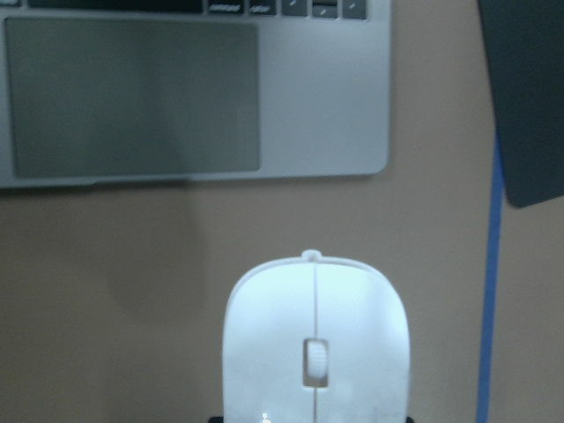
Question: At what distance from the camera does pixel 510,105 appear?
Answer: approx. 29.0 cm

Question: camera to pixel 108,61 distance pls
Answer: approx. 23.0 cm

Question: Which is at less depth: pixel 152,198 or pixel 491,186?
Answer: pixel 152,198

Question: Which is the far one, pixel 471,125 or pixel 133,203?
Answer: pixel 471,125

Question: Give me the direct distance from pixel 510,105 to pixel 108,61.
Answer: approx. 26.7 cm

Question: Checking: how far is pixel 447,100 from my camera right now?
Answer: approx. 28.0 cm

